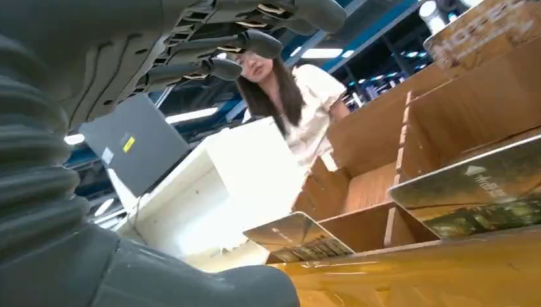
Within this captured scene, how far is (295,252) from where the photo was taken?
6.06 inches

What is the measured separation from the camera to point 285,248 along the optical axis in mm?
156

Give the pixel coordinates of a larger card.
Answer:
[479, 188]

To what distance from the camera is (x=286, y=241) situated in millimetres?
151

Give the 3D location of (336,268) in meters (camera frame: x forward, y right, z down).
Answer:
(0.136, 0.032, 0.056)

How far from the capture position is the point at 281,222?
140 mm

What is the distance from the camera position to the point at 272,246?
0.160 metres

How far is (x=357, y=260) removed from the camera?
0.128m

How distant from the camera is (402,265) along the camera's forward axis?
0.377 ft
